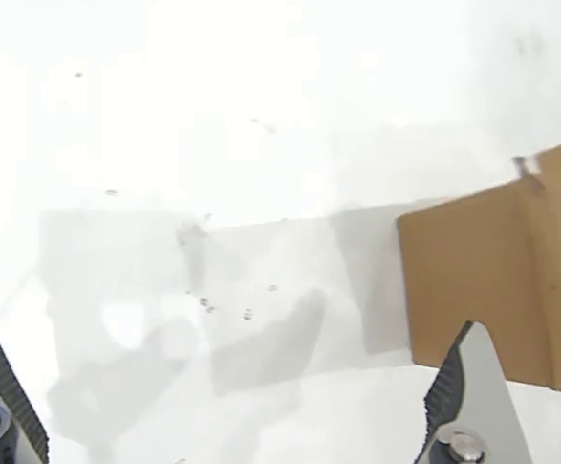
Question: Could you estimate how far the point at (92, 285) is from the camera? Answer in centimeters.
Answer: ~19.1 centimeters.

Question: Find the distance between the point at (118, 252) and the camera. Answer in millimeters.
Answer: ~198 millimeters.

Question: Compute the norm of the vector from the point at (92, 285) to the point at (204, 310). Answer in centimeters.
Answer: ~5.2 centimeters.

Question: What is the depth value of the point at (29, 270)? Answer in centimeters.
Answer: ~18.1 centimeters.

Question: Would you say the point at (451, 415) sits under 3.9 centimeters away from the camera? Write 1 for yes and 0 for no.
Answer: 0

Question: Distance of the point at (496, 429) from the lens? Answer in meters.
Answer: ~0.090 meters.

